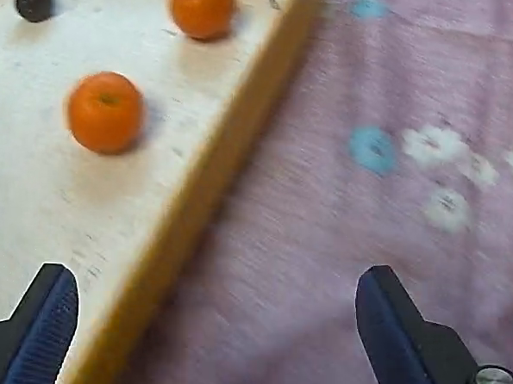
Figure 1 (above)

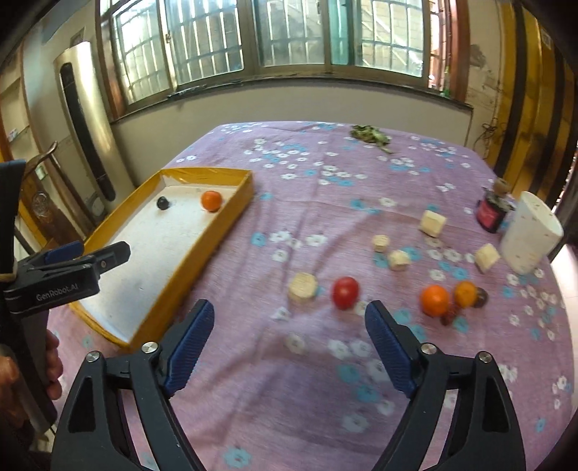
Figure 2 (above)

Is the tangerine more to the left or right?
right
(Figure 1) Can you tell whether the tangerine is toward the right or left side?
left
